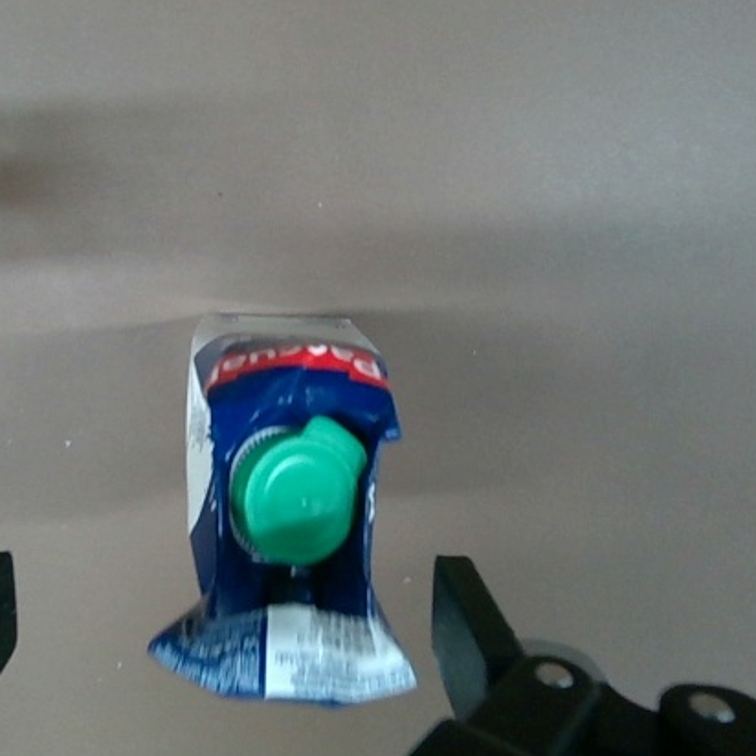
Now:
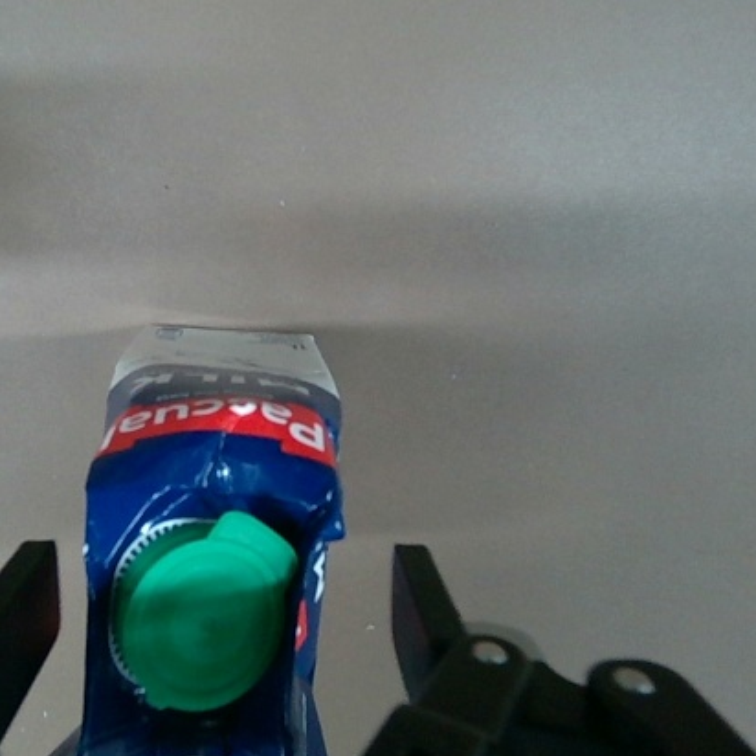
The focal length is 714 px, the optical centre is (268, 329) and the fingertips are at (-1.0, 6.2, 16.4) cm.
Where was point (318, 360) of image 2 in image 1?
[358, 334]
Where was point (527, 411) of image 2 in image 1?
[541, 384]
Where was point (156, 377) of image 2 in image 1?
[238, 338]
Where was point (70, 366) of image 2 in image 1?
[138, 352]
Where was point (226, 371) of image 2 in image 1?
[291, 335]
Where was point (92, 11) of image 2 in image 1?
[153, 46]
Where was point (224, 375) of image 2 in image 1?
[292, 336]
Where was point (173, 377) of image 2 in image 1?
[252, 337]
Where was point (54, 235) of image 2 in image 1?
[123, 239]
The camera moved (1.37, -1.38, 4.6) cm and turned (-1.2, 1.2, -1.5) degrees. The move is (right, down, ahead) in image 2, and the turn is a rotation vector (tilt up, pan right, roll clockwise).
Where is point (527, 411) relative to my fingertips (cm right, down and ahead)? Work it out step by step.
Same point in image 1: (541, 384)
Lens distortion: small
With the camera's turn undone = (541, 384) rotated by (1.2, -1.2, 1.5) degrees = (522, 375)
Shift in y = 375 - 411 = -36 px
Pixels from centre = 375 - 329 = 46 px
Depth = (focal length * move down - pixels from centre * move ahead) / shift = (714 * (-1.38) - 46 * 4.6) / (-36) = (-985.32 - 211.6) / (-36) = -1196.92 / (-36) = 33.2 cm
Right of the camera = (x - centre x) * depth / focal length = (527 - 268) * 33.2 / 714 = 12.0 cm
Down from the camera = (y - centre y) * depth / focal length = (411 - 329) * 33.2 / 714 = 3.8 cm
Offset = (right, down, depth) - fingertips = (12.0, 3.8, 33.2) - (-1.0, 6.2, 16.4) = (13.0, -2.4, 16.8) cm
Is that point where the fingertips would close? no
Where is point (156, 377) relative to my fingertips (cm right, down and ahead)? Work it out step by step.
Same point in image 1: (238, 338)
Lens distortion: small
With the camera's turn undone = (238, 338) rotated by (1.2, -1.2, 1.5) degrees = (223, 322)
Shift in x = 223 - 156 = 67 px
Pixels from centre = 223 - 268 = -45 px
Depth = (focal length * move right - pixels from centre * move ahead) / shift = (714 * 1.37 - (-45) * 4.6) / 67 = (978.18 - (-207)) / 67 = 1185.18 / 67 = 17.7 cm
Right of the camera = (x - centre x) * depth / focal length = (156 - 268) * 17.7 / 714 = -2.8 cm
Down from the camera = (y - centre y) * depth / focal length = (377 - 329) * 17.7 / 714 = 1.2 cm
Offset = (right, down, depth) - fingertips = (-2.8, 1.2, 17.7) - (-1.0, 6.2, 16.4) = (-1.8, -5.0, 1.3) cm
Is that point where the fingertips would close? no
